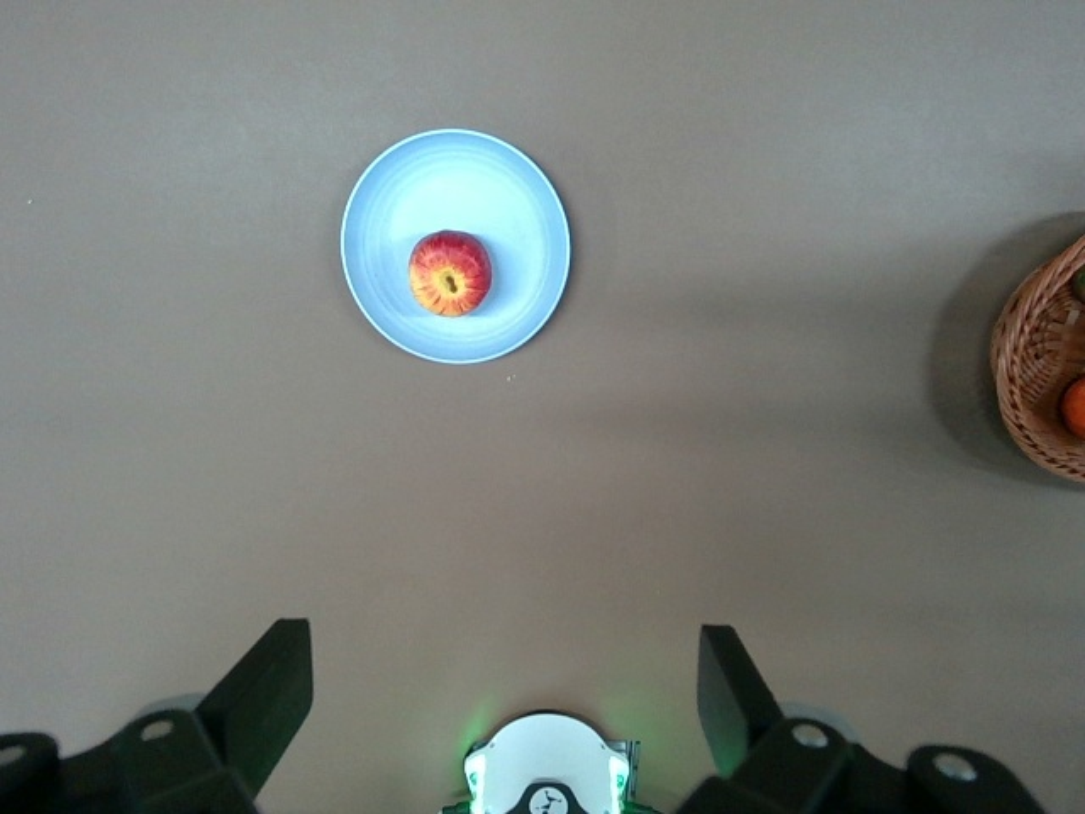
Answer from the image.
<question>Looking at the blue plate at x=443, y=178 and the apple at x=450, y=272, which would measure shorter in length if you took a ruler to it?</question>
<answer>The apple.</answer>
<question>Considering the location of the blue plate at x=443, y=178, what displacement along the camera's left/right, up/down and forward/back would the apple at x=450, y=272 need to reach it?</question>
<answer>11 mm to the left; 89 mm up; 34 mm forward.</answer>
